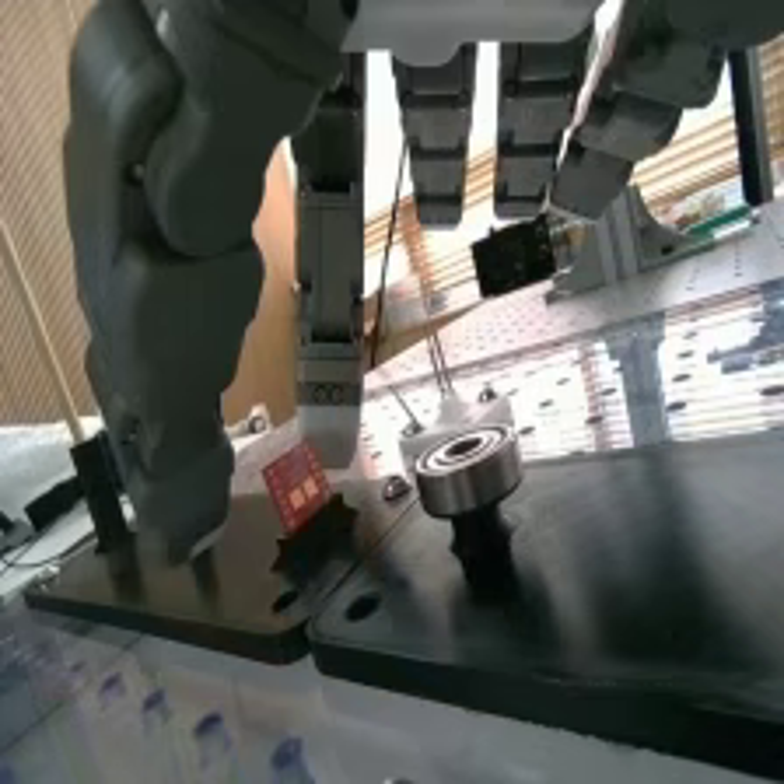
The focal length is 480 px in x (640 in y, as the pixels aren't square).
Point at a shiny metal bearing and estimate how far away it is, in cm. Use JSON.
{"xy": [470, 470], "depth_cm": 9.9}
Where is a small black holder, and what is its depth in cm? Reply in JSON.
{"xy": [299, 554], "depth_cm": 13.7}
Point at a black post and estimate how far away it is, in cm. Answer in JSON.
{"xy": [743, 68], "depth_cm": 150.6}
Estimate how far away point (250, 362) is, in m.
3.112
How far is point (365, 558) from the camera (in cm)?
12.3
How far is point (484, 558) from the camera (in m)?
0.102
